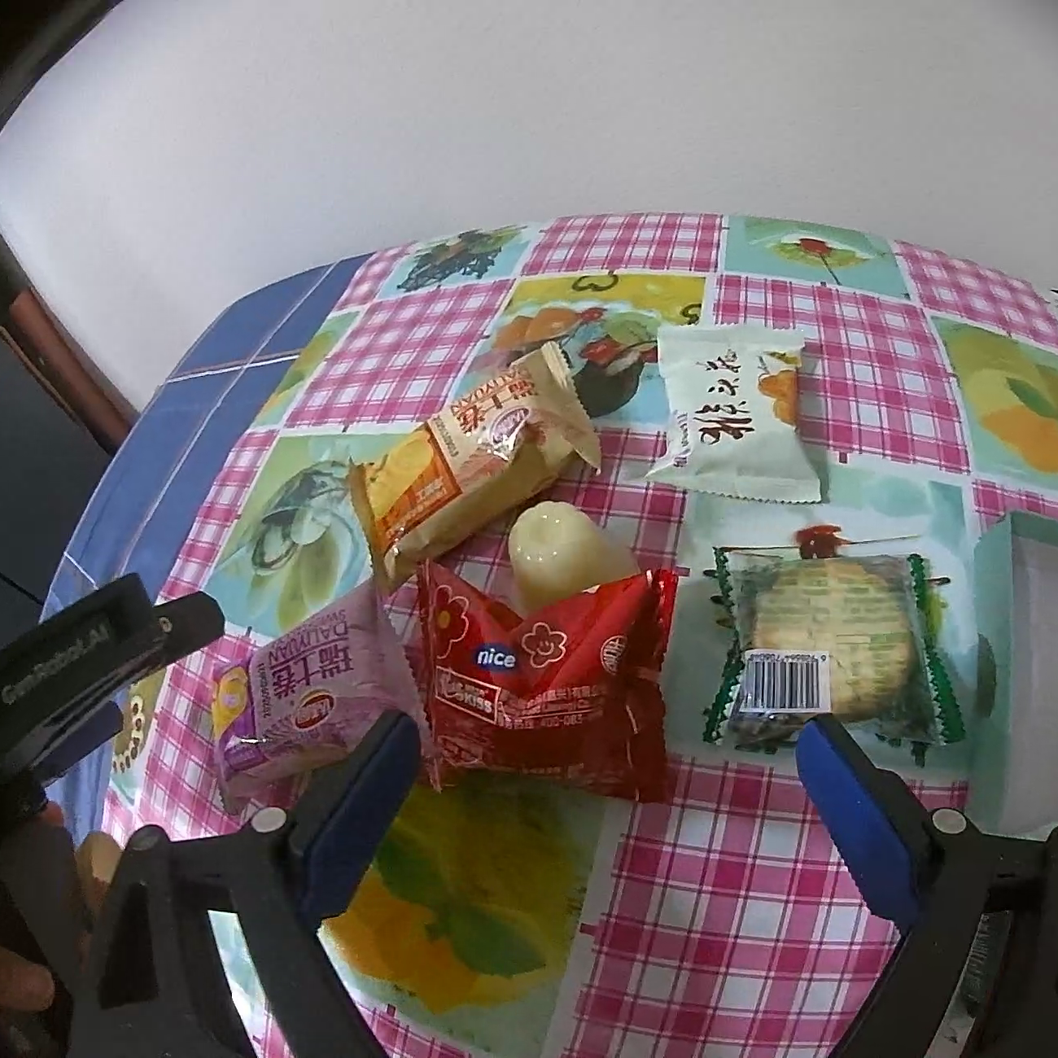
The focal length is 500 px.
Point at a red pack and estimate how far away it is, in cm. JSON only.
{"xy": [556, 692], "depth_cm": 11.7}
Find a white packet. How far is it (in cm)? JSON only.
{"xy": [732, 380], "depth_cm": 18.2}
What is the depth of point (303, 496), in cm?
22.5
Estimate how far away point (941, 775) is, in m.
0.13
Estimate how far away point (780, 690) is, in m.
0.13
